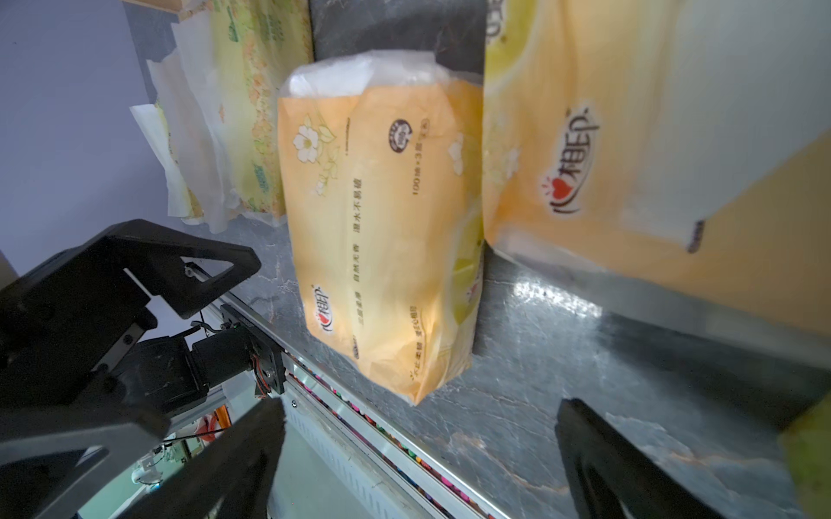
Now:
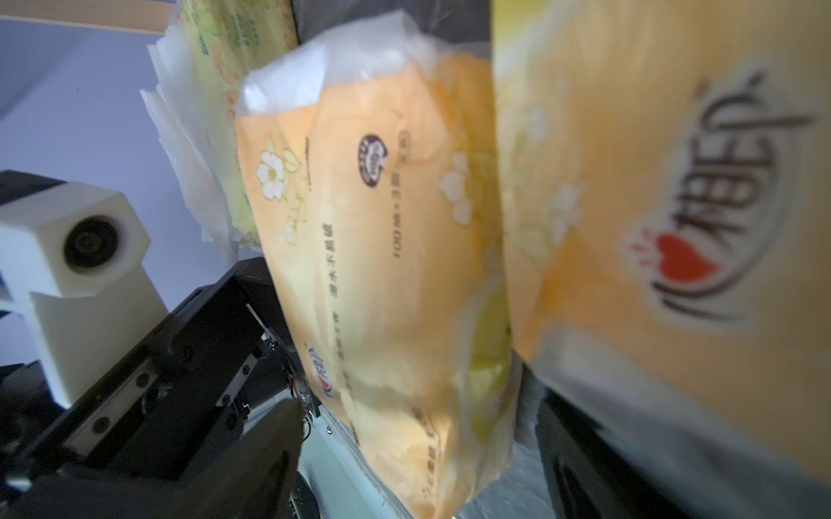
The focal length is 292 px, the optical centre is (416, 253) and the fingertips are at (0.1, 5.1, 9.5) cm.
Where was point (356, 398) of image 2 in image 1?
[365, 312]
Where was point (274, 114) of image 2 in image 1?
[315, 99]
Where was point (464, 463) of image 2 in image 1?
[445, 341]
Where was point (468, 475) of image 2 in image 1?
[447, 352]
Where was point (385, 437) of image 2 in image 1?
[381, 345]
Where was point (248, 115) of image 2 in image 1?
[290, 97]
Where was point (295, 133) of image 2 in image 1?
[334, 114]
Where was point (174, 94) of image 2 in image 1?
[191, 68]
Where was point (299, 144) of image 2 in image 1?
[338, 122]
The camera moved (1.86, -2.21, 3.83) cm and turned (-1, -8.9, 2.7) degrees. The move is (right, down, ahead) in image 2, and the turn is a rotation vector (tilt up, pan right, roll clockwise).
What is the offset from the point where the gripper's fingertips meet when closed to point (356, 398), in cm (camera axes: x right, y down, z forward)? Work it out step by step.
Same point in image 1: (365, 312)
Lens distortion: small
Without the rotation = (365, 312) rotated by (1, 8.9, -2.7) degrees = (414, 307)
Disparity in y = 307 - 398 = -91 px
Pixels from centre = 307 - 253 = 54 px
Depth = (focal length * move down - pixels from centre * move ahead) / disparity = (292 * (-2.21) - 54 * 3.83) / (-91) = (-645.32 - 206.82) / (-91) = -852.14 / (-91) = 9.4 cm
Right of the camera: about -1.9 cm
Down from the camera: about 4.4 cm
Offset = (right, down, depth) - fingertips = (-1.9, 4.4, 9.4) - (0.1, 5.1, 9.5) = (-2.0, -0.7, -0.1) cm
Between the fingers? yes
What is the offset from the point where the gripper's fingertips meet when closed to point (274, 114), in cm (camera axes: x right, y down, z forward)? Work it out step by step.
Same point in image 1: (315, 99)
Lens distortion: small
Without the rotation = (315, 99) rotated by (1, 8.9, -2.7) degrees = (356, 103)
Disparity in x = 356 - 274 = 82 px
Pixels from centre = 356 - 416 = -60 px
Depth = (focal length * move right - pixels from centre * move ahead) / disparity = (292 * 1.86 - (-60) * 3.83) / 82 = (543.12 - (-229.8)) / 82 = 772.92 / 82 = 9.4 cm
Right of the camera: about -4.6 cm
Down from the camera: about -4.2 cm
Offset = (right, down, depth) - fingertips = (-4.6, -4.2, 9.4) - (0.1, 5.1, 9.5) = (-4.7, -9.3, -0.1) cm
Between the fingers? no
